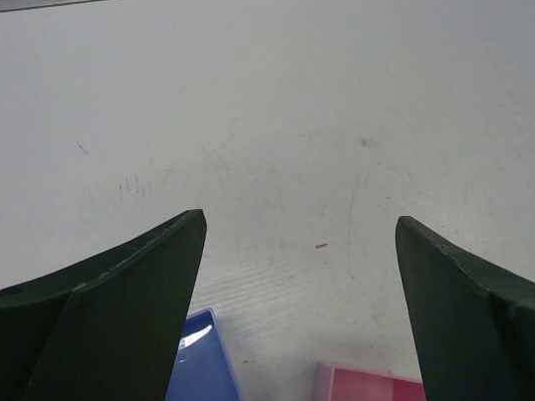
Measured at the fingertips, my distance to the pink bin seen at <346, 389> is 24.8 cm.
The distance separating the blue bin seen at <201, 386> from the fingertips is 24.8 cm.
